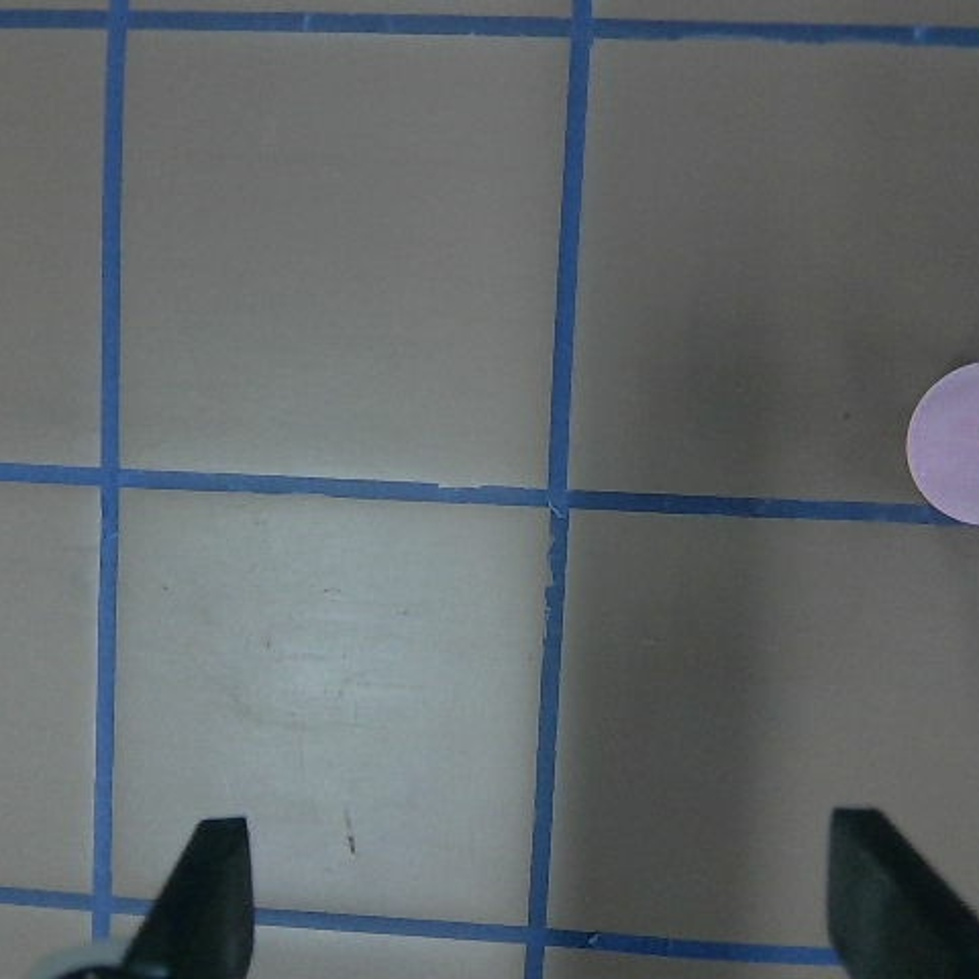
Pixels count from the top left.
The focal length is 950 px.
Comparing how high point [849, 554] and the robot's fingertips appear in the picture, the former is higher.
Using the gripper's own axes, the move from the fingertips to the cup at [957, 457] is 8 inches to the right, 2 inches up and 11 inches forward.
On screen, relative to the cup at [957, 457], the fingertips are lower.
